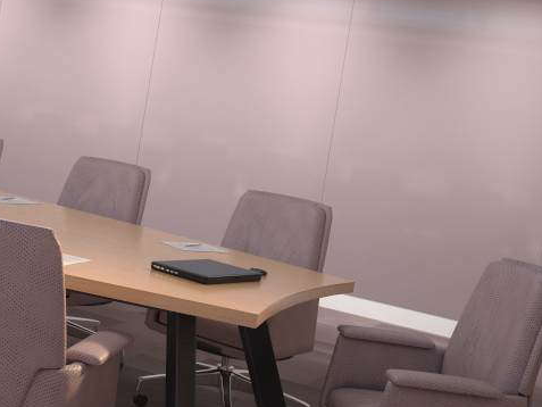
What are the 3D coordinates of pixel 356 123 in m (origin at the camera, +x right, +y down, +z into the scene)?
(0.61, -0.58, 7.37)

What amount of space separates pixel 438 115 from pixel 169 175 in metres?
2.12

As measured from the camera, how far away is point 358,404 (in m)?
3.34

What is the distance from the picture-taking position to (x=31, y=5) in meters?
8.31

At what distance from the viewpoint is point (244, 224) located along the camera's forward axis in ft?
15.3

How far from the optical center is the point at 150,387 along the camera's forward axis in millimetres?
4648

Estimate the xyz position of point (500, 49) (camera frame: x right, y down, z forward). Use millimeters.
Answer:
(1565, -1059, 7016)

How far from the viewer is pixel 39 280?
95.6 inches

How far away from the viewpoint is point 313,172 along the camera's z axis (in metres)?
7.49

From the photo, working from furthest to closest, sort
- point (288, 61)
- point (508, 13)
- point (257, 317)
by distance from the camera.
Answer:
point (288, 61) > point (508, 13) > point (257, 317)

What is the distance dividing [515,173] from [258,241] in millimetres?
2947

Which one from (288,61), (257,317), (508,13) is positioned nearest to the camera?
(257,317)

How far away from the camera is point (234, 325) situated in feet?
13.8

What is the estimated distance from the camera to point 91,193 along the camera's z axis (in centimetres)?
503

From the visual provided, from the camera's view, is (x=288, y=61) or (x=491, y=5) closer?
(x=491, y=5)

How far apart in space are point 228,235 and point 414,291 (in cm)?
288

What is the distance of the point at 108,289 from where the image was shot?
9.54 ft

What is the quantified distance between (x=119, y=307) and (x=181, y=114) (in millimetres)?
2128

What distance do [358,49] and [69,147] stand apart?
8.31ft

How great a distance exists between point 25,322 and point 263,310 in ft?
2.44

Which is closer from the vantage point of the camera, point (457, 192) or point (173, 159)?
point (457, 192)

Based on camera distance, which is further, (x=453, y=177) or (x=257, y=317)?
(x=453, y=177)

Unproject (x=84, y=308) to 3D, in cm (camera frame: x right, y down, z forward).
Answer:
(-111, 63, 600)
